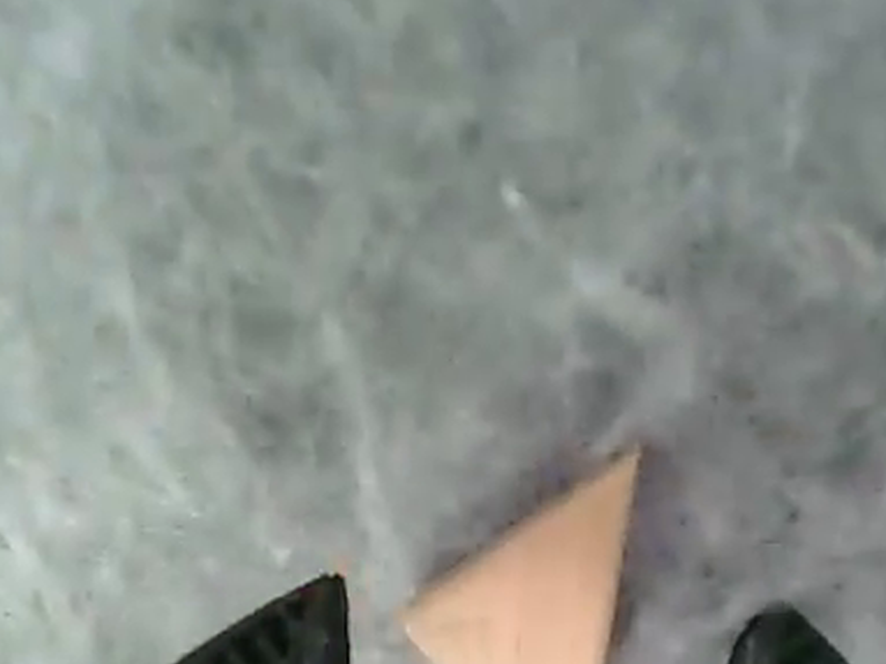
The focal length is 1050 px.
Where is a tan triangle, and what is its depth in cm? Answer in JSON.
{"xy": [537, 618], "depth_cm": 12.6}
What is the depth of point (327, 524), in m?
0.136
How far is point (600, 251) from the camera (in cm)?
11.7
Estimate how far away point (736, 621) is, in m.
0.125
